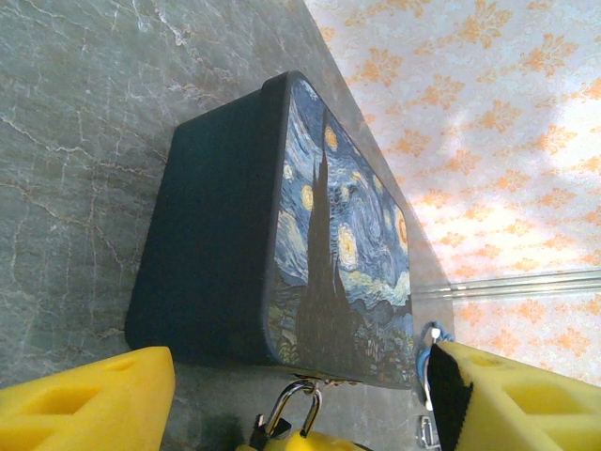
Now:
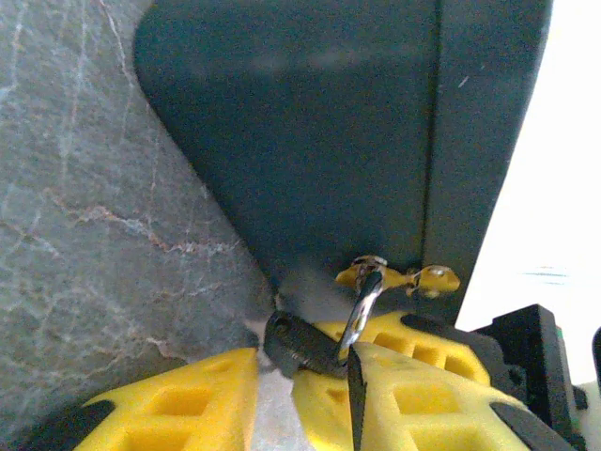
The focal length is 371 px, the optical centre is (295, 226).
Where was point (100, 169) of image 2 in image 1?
[110, 311]
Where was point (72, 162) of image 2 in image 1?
[95, 313]
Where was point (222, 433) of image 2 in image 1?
on the gripper
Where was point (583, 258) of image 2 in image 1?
out of view
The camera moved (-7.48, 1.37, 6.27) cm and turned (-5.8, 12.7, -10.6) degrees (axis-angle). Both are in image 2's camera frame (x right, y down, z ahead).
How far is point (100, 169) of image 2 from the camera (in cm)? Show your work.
In image 1: (110, 311)
Lens distortion: small
With the camera's turn undone = (110, 311) rotated by (5.8, -12.7, 10.6) degrees = (-15, 234)
Shift in x = -15 - 100 = -115 px
Pixels from centre = -15 - 295 = -310 px
Depth = (focal length × move right - pixels from centre × move ahead) / shift = (371 × (-7.48) - (-310) × 6.27) / (-115) = (-2775.08 - (-1943.7)) / (-115) = -831.38 / (-115) = 7.2 cm
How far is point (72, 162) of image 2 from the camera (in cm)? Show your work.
In image 1: (95, 313)
Lens distortion: small
With the camera's turn undone = (95, 313) rotated by (5.8, -12.7, 10.6) degrees = (-35, 233)
Shift in x = -35 - 72 = -107 px
Pixels from centre = -35 - 295 = -330 px
Depth = (focal length × move right - pixels from centre × move ahead) / shift = (371 × (-7.48) - (-330) × 6.27) / (-107) = (-2775.08 - (-2069.1)) / (-107) = -705.98 / (-107) = 6.6 cm
